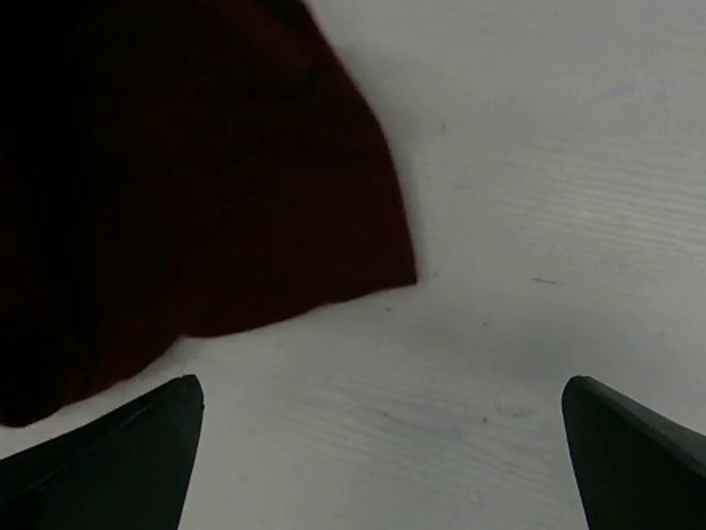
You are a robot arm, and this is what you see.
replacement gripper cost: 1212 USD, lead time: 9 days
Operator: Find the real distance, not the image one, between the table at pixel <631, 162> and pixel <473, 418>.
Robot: ~12.7 centimeters
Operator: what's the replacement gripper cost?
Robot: The replacement gripper costs 1212 USD.
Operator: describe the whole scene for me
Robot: The view looks onto an off-white surface with faint grain and a few small specks. A dark reddish-brown piece of fabric covers the upper left, with one corner pointing toward the middle. Two dark gripper fingers come in from the bottom left and bottom right, with nothing held between them.
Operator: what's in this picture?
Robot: A dark reddish cloth lying on a pale, scuffed surface, with two dark gripper fingers at the bottom edge.
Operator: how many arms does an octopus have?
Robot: eight arms
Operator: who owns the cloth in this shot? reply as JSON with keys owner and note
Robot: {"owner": null, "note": "can't tell who owns the cloth from a photo"}
